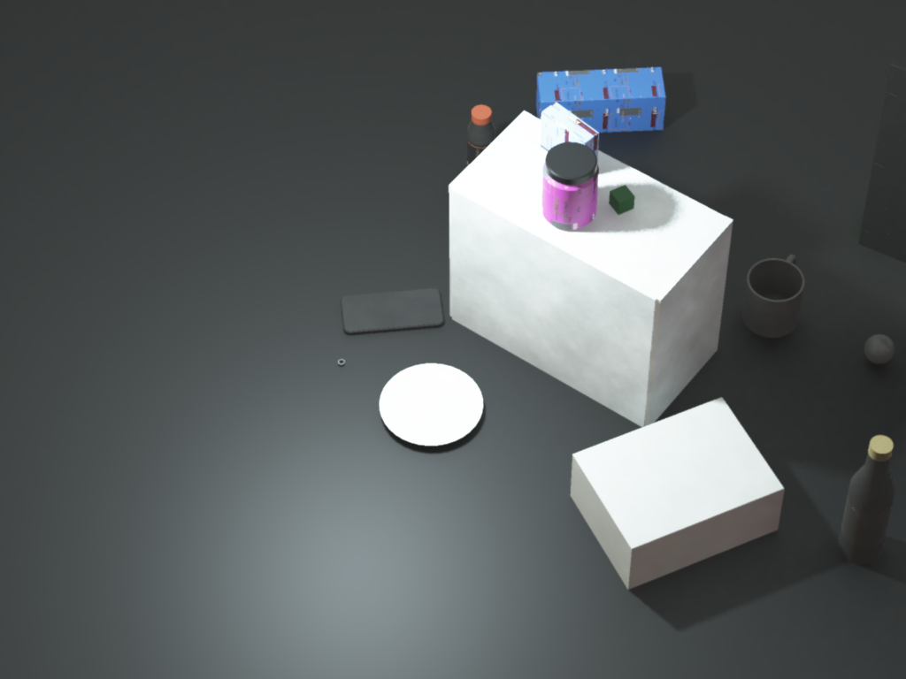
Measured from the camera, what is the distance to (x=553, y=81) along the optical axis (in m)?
3.95

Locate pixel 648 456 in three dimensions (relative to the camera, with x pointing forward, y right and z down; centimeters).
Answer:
(346.1, 26.5, 15.9)

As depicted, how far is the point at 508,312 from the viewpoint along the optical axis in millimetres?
3637

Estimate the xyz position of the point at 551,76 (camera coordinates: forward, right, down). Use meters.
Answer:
(3.954, 0.152, -0.407)

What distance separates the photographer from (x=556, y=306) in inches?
139.76

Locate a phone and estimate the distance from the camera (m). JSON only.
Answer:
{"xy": [392, 311], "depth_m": 3.740}

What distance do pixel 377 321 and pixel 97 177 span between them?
0.53 meters

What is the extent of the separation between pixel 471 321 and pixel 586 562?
43.8 centimetres

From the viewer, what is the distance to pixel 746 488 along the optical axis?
11.242 ft

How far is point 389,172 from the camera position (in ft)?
12.88

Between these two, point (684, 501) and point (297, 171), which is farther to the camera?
point (297, 171)

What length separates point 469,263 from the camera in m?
3.62

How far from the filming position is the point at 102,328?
3.73 metres

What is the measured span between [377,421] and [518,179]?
40.1 cm

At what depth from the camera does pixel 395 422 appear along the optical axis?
3607 mm

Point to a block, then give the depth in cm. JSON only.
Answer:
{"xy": [621, 200], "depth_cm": 347.6}

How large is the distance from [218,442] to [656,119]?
34.84 inches

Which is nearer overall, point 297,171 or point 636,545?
point 636,545
